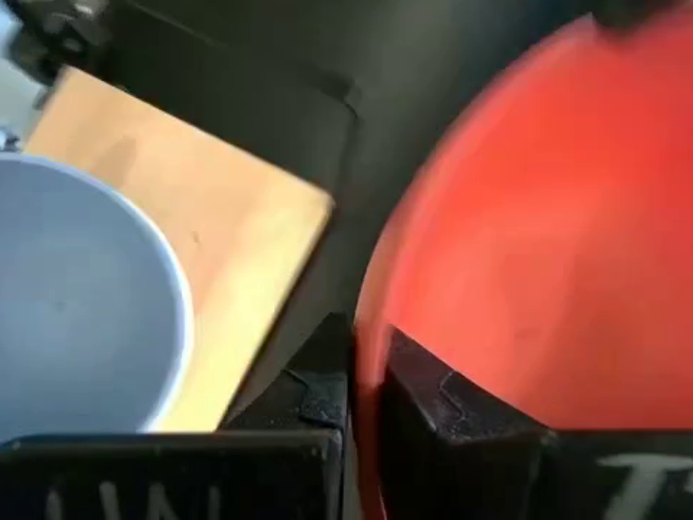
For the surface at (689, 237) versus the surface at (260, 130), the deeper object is the surface at (260, 130).
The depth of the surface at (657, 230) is 14.4 centimetres.
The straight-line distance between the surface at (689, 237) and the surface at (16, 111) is 41.5 centimetres.
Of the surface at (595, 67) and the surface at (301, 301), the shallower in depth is the surface at (595, 67).
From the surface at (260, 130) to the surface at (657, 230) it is 26.6 centimetres.
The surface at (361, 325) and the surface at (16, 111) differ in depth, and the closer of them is the surface at (361, 325).
